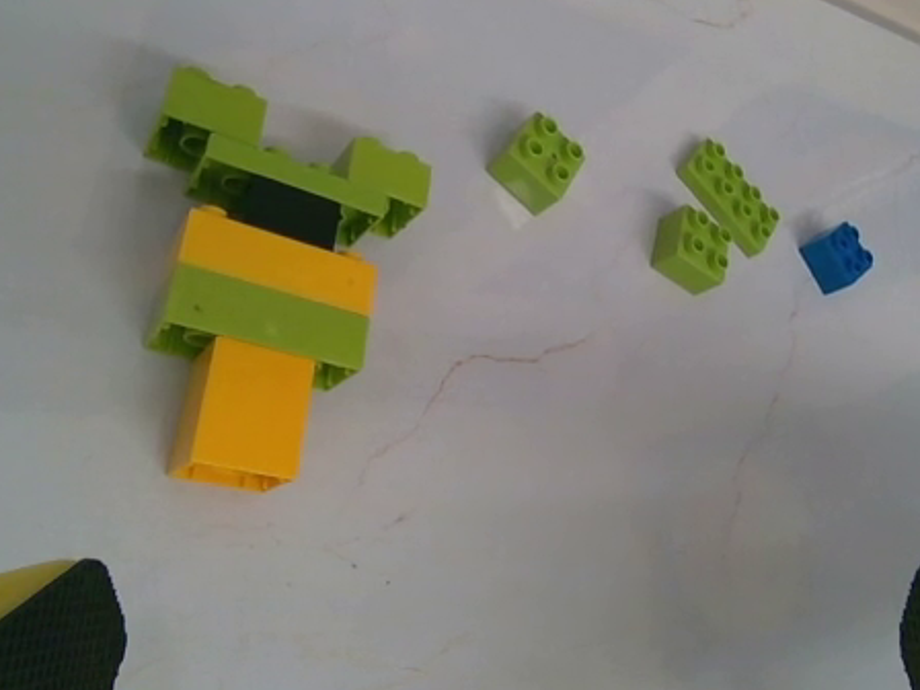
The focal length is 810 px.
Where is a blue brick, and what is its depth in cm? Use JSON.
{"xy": [836, 259], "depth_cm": 45.8}
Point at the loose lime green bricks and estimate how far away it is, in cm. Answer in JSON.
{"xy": [686, 245], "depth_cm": 38.5}
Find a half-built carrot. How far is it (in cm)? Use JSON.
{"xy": [261, 313], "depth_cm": 24.6}
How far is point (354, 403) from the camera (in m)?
0.289
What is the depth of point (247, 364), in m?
0.240
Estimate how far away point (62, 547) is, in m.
0.227
